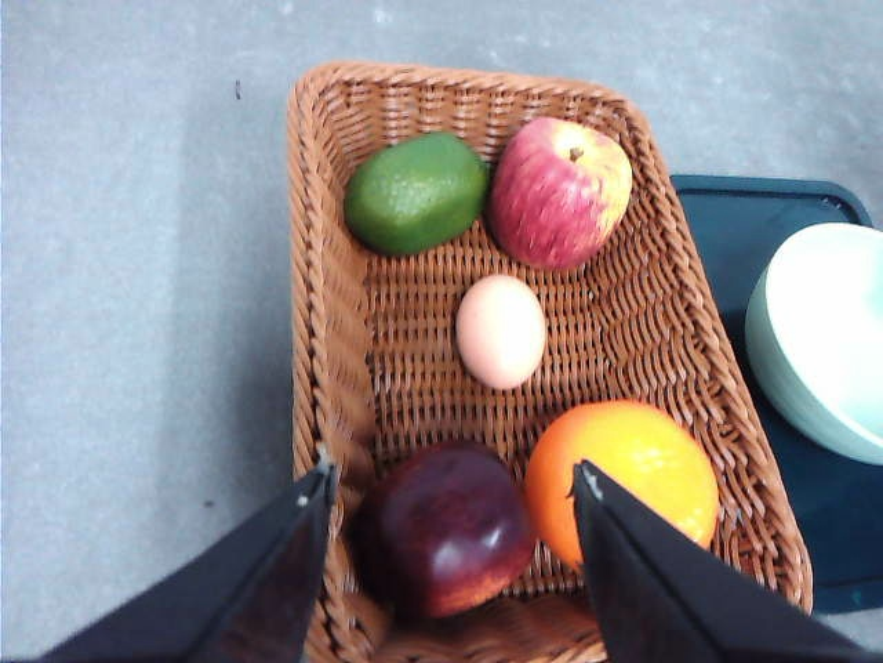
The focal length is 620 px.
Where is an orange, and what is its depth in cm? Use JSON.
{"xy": [629, 438], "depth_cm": 25.3}
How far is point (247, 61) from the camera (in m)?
0.403
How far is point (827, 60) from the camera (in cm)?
54.5
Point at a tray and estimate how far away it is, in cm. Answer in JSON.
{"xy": [740, 217], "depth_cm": 42.5}
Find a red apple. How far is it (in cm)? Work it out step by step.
Position in the image: (562, 180)
Opposite edges: (535, 265), (582, 126)
Span in pixels = sqrt((582 - 535)^2 + (265 - 126)^2) = 147 px
Physical span: about 7.4 cm
Depth = focal length * physical span / span in pixels = 620 * 7.4 / 147 = 31.2 cm
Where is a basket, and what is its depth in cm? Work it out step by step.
Position in the image: (384, 390)
Opposite edges: (294, 365), (732, 356)
Span in pixels = sqrt((732 - 294)^2 + (365 - 356)^2) = 438 px
Physical span: about 19.7 cm
Depth = focal length * physical span / span in pixels = 620 * 19.7 / 438 = 27.9 cm
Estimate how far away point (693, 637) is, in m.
0.075
